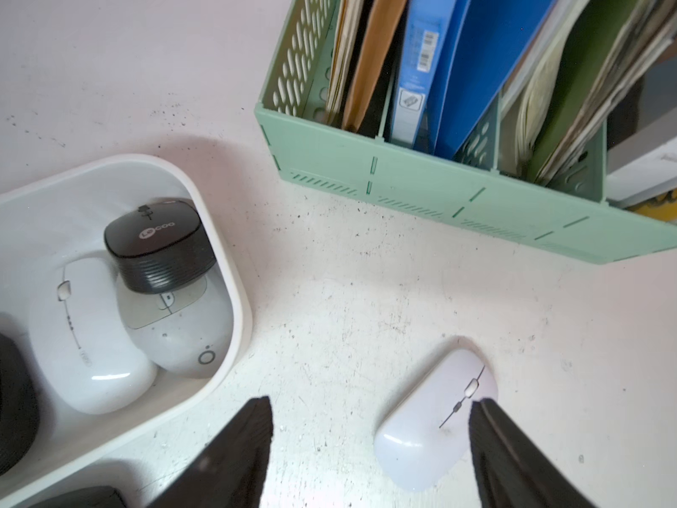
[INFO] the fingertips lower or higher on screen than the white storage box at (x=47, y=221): Lower.
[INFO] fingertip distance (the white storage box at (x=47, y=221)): 27.7 centimeters.
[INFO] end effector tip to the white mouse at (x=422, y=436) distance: 15.1 centimeters.
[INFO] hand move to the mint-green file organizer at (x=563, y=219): Right 14.5 centimeters, up 1.1 centimeters and forward 14.8 centimeters.
